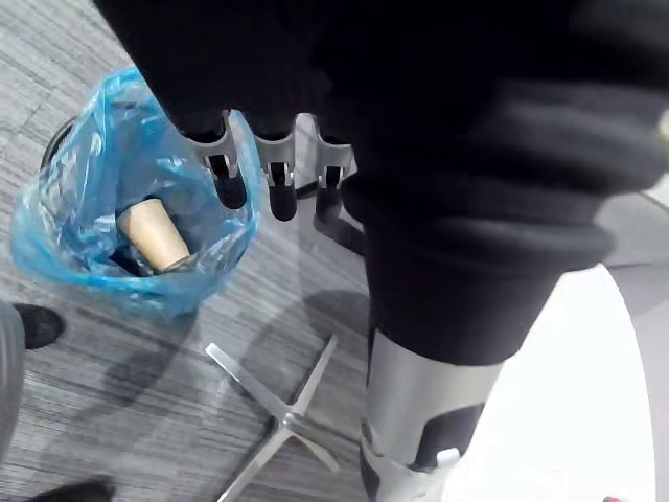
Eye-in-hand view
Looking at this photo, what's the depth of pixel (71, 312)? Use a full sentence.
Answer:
From the lens, pixel (71, 312) is about 19.3 in away.
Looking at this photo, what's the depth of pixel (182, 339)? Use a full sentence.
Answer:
From the lens, pixel (182, 339) is about 23.0 in away.
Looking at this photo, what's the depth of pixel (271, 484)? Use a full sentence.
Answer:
From the lens, pixel (271, 484) is about 26.2 in away.
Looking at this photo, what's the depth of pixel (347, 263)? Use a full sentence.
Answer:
From the lens, pixel (347, 263) is about 33.2 in away.
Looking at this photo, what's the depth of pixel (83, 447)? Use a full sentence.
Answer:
From the lens, pixel (83, 447) is about 19.2 in away.
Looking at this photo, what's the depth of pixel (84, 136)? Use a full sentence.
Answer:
From the lens, pixel (84, 136) is about 11.9 in away.
